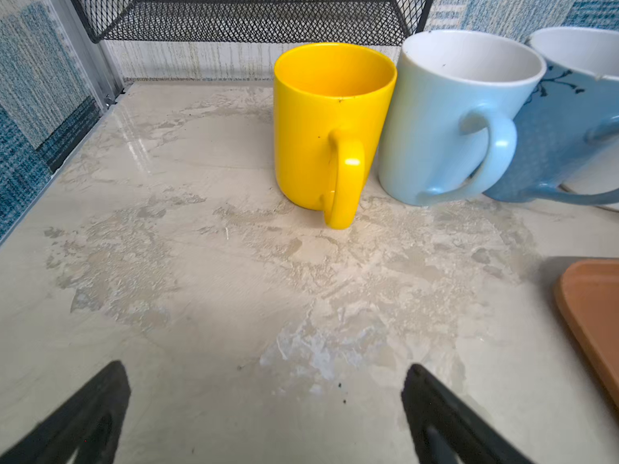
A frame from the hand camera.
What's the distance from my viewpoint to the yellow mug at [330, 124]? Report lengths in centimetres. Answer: Somewhere near 16.4 centimetres.
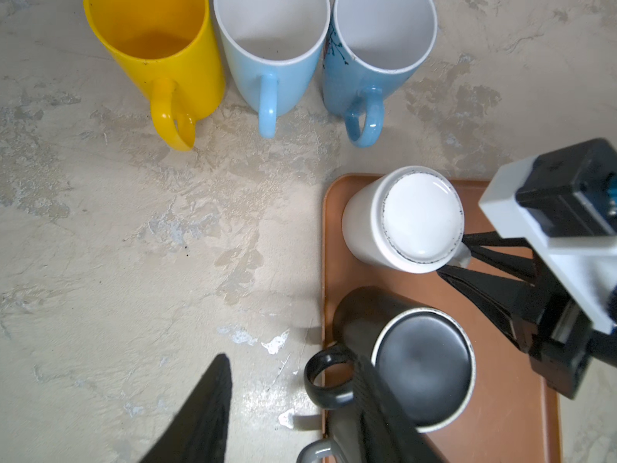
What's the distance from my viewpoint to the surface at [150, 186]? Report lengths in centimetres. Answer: Somewhere near 25.6 centimetres.
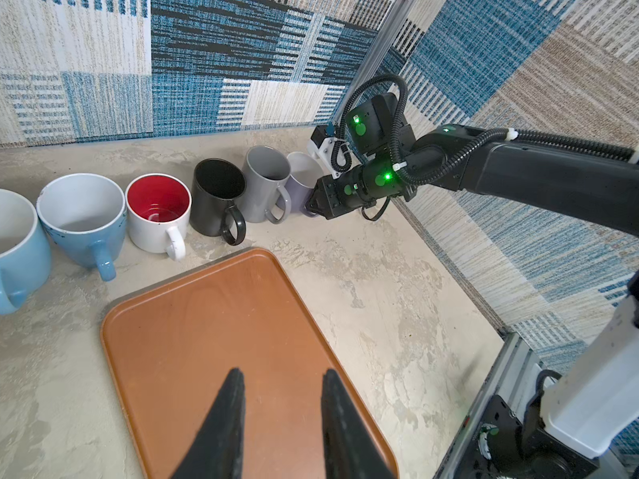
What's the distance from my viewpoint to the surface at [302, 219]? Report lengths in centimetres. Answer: Somewhere near 57.5 centimetres.
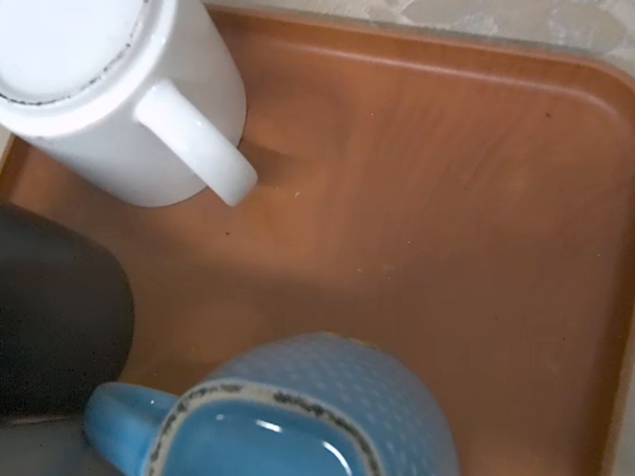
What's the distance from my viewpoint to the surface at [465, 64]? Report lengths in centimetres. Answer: Somewhere near 22.7 centimetres.
